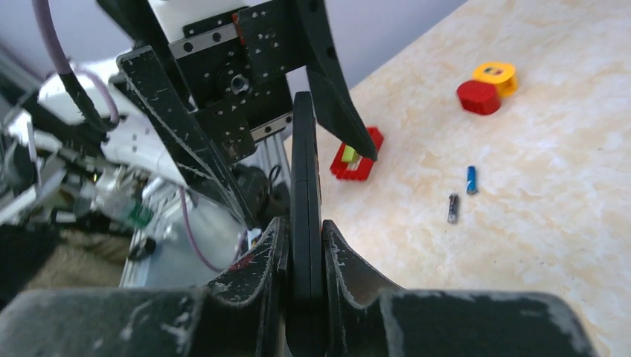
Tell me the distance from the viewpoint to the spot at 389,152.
22.4 inches
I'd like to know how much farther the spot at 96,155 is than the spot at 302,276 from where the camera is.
15.6 inches
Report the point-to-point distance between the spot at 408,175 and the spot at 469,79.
8.1 inches
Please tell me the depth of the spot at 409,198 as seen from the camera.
19.2 inches
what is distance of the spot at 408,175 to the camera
20.2 inches
